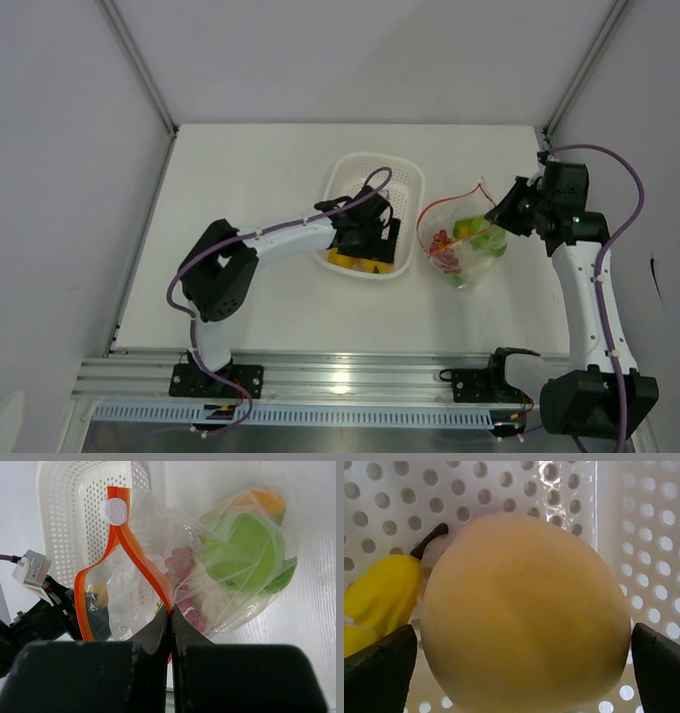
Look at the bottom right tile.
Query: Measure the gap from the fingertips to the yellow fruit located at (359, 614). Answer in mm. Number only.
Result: 61
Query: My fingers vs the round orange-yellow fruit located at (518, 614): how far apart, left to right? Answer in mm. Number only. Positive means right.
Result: -1
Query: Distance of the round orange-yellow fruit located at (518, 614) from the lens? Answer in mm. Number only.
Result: 119
